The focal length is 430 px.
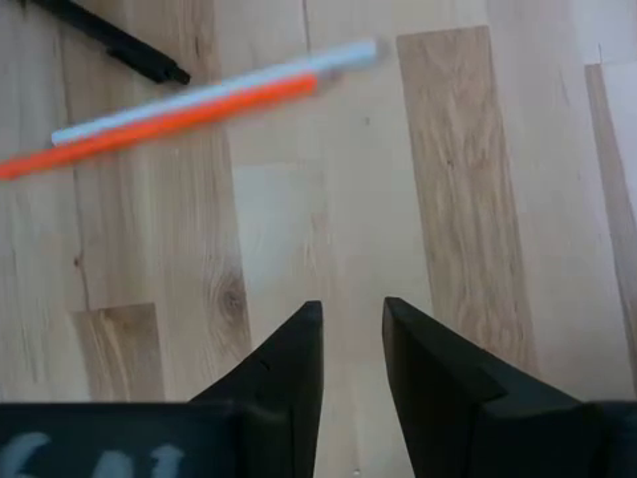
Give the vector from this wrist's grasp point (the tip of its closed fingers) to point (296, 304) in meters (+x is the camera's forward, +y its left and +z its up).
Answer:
(0.095, 0.019, -0.011)

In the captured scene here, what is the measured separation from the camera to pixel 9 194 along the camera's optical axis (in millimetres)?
206

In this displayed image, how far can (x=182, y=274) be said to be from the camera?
0.205 meters

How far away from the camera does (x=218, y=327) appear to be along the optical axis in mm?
204

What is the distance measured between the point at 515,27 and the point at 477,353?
0.659 feet

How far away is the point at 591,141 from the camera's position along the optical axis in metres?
0.212

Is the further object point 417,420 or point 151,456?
point 417,420

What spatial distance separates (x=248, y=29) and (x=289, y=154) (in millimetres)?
66

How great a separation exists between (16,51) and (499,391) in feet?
0.845

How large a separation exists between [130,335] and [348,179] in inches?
5.04

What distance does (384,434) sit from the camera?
0.662 feet

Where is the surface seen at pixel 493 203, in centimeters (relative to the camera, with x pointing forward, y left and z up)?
(20.9, -8.4, 1.7)

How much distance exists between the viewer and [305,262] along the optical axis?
0.206 meters

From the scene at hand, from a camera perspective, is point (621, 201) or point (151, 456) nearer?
point (151, 456)

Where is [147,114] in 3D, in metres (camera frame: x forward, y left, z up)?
(0.208, 0.084, 0.061)

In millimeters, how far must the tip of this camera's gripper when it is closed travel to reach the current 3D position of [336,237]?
100

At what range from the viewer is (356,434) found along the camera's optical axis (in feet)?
0.662

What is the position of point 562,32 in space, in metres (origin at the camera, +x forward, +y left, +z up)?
(0.215, -0.121, 0.103)

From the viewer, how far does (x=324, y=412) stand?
20.2cm

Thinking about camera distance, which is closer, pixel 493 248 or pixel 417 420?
pixel 417 420

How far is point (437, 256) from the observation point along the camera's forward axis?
207 millimetres

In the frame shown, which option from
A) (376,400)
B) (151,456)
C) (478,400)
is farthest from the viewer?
(376,400)

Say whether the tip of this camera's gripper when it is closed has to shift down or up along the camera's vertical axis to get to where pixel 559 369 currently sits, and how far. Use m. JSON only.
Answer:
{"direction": "down", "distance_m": 0.042}

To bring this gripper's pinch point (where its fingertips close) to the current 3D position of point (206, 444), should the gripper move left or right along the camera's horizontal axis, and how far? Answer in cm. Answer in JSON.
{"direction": "left", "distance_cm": 1.8}

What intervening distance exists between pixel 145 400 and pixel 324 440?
0.285ft

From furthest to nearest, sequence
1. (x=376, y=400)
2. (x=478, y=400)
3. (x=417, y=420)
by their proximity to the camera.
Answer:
(x=376, y=400), (x=417, y=420), (x=478, y=400)

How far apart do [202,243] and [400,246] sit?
95 mm
